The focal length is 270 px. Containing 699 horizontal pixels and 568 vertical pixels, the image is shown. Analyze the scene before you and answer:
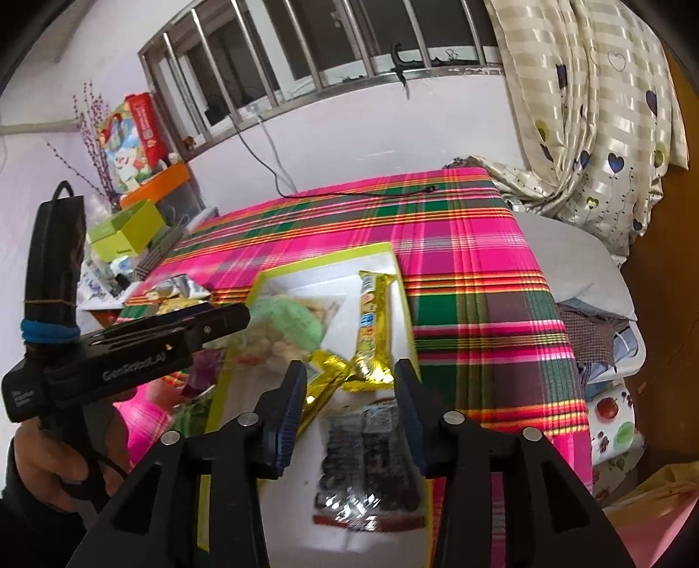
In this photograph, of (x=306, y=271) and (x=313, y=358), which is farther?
(x=306, y=271)

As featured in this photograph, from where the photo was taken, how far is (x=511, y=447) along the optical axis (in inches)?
2.50

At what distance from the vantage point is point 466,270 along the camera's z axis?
25.7cm

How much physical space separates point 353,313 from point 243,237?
345 mm

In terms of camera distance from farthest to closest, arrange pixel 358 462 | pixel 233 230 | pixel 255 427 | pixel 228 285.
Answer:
pixel 233 230 > pixel 228 285 > pixel 358 462 > pixel 255 427

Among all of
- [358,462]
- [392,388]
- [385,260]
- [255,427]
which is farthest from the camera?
[385,260]

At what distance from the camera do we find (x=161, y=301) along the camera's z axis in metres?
0.297

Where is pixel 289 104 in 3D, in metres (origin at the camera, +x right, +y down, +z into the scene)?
(-0.162, -0.528, 0.583)

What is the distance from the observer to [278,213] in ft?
1.721

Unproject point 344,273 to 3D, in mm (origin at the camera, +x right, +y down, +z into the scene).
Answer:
(-5, -25, 288)

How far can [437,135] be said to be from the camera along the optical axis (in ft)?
1.823

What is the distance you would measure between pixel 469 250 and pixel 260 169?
0.701 meters

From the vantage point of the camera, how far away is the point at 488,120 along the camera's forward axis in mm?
488

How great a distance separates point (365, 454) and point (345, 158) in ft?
2.305

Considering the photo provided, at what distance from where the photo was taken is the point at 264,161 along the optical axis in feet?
2.331

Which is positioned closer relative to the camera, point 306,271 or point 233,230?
point 306,271

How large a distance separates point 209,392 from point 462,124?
71.8 centimetres

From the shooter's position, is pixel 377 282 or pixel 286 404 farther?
pixel 377 282

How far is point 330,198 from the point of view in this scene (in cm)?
50.5

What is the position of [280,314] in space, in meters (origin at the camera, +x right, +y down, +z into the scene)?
(-0.056, 0.014, 0.216)

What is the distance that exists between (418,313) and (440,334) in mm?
31

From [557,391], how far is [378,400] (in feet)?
0.437

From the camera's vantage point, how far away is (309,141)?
2.120 ft
